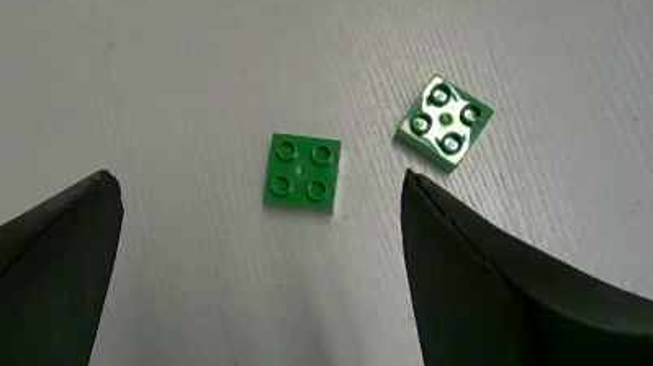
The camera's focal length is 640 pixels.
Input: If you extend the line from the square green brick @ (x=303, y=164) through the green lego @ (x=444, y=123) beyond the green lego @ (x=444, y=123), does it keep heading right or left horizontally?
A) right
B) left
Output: A
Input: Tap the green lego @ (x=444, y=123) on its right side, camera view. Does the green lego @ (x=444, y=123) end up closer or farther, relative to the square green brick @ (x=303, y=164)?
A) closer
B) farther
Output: A
